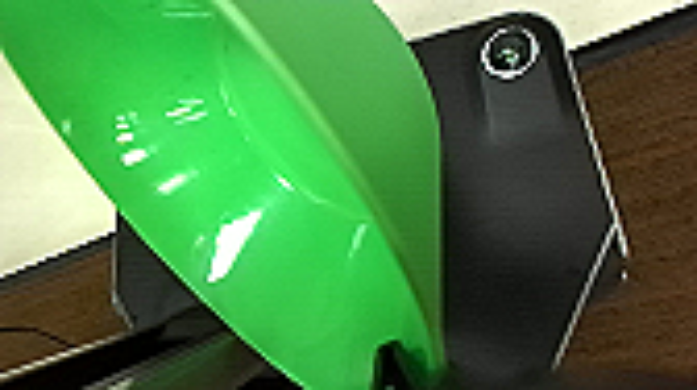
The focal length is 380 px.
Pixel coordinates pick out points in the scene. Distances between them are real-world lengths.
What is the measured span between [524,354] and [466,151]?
20.9 centimetres

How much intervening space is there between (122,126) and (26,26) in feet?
0.178

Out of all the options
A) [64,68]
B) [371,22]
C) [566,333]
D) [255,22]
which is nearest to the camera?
[255,22]

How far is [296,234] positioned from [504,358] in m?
0.270

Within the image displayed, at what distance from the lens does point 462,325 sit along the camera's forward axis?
38.0 cm

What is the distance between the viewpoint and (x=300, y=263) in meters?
0.199

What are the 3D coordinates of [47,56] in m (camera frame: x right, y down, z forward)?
(-0.133, -0.062, 0.166)

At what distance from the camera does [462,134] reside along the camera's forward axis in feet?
1.346

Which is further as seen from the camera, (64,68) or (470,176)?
(470,176)

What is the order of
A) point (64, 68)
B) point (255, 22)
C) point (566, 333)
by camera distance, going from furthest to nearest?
point (566, 333), point (64, 68), point (255, 22)

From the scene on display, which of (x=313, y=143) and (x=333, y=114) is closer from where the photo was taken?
(x=333, y=114)

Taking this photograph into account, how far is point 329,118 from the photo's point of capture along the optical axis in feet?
0.271

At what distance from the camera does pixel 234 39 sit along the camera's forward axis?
0.177 m

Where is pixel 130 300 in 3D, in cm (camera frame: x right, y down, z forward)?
(-32.0, 15.7, 55.4)

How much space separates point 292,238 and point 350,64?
0.402 feet

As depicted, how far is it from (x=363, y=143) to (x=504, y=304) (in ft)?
1.114

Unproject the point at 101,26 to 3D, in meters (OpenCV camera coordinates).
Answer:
(-0.110, -0.075, 0.168)

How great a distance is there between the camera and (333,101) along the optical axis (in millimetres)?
87

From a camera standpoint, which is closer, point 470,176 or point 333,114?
point 333,114

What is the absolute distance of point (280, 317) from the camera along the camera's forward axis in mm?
194

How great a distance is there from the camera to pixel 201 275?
0.205m

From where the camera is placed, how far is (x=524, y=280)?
365 millimetres

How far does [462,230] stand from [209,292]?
0.276 m
